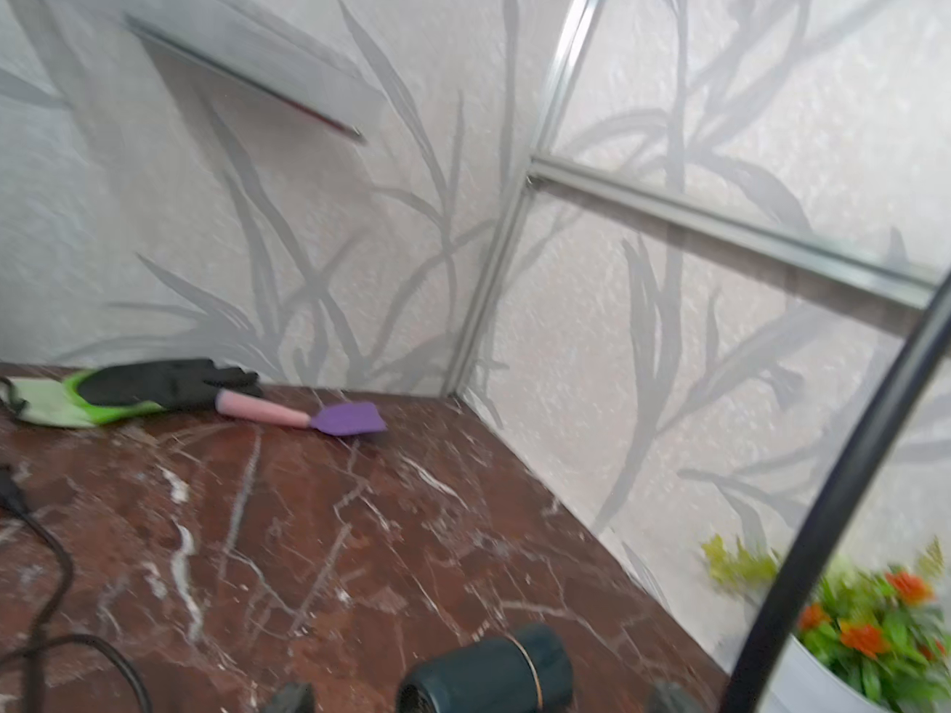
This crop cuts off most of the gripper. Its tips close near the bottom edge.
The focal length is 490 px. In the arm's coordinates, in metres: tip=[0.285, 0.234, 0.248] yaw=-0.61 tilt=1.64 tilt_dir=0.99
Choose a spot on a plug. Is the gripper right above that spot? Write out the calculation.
Plug: pixel (0, 488)
Spot straight below the gripper: below the image
Gap right in the image ≈ -0.302 m
Gap up in the image ≈ 0.247 m
Image right, in the arm's axes = (cos(yaw), sin(yaw)) = (cos(-0.61), sin(-0.61)) = (0.820, -0.573)
Image up, in the arm's axes = (-sin(yaw), cos(yaw)) = (0.573, 0.820)
Move = gap right * image right + gap up * image up = -0.302 * (0.820, -0.573) + 0.247 * (0.573, 0.820) = (-0.106, 0.376) m
Target = tip + move = (0.285, 0.234) + (-0.106, 0.376) = (0.179, 0.610) m
Distance to move = sqrt((-0.106)^2 + 0.376^2) = 0.391 m
Lined up (within 0.02 m)? 0.391 >= 0.02, so no
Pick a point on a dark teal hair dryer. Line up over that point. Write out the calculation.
Dark teal hair dryer: pixel (479, 700)
Spot straight below the gripper: below the image
Gap right in the image ≈ 0.068 m
Gap up in the image ≈ 0.161 m
Image right, in the arm's axes = (cos(yaw), sin(yaw)) = (cos(-0.61), sin(-0.61)) = (0.820, -0.573)
Image up, in the arm's axes = (-sin(yaw), cos(yaw)) = (0.573, 0.820)
Move = gap right * image right + gap up * image up = 0.068 * (0.820, -0.573) + 0.161 * (0.573, 0.820) = (0.148, 0.093) m
Target = tip + move = (0.285, 0.234) + (0.148, 0.093) = (0.433, 0.327) m
Distance to move = sqrt(0.148^2 + 0.093^2) = 0.175 m
Lined up before the move (within 0.02 m)? 0.175 >= 0.02, so no
